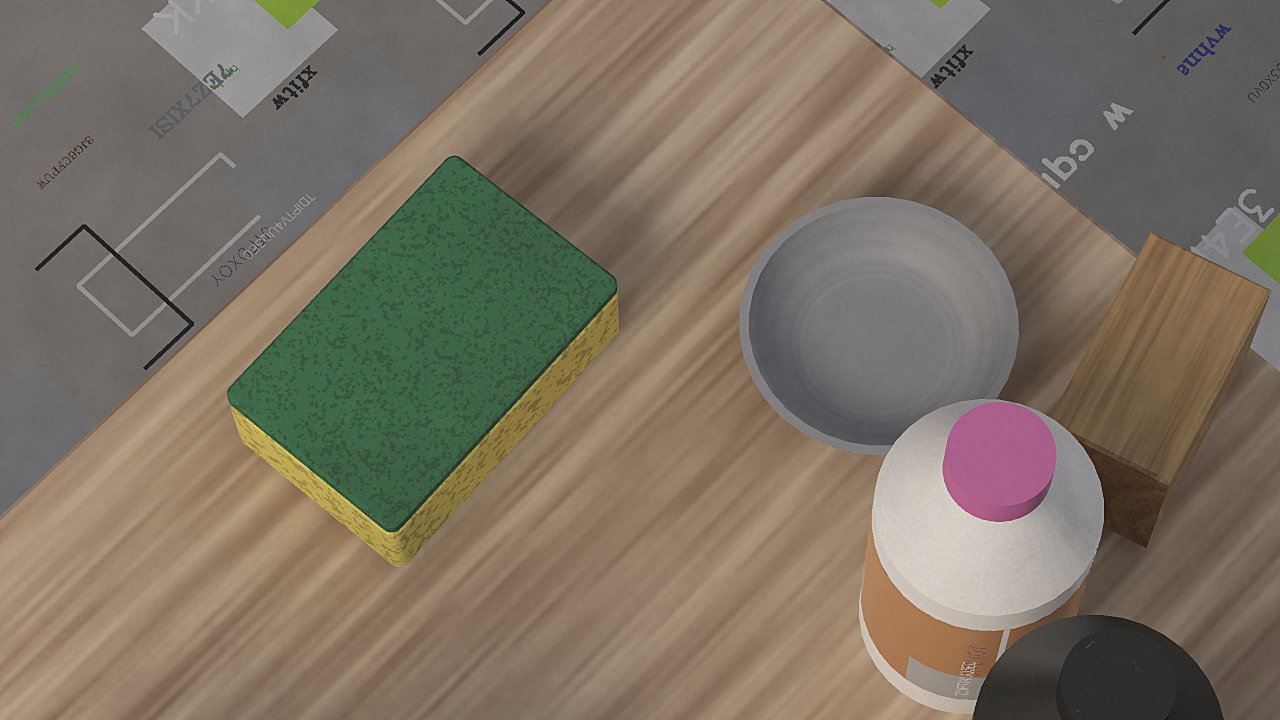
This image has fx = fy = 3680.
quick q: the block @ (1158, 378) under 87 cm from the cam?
No
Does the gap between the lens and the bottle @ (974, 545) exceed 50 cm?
Yes
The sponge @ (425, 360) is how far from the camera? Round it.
111 cm
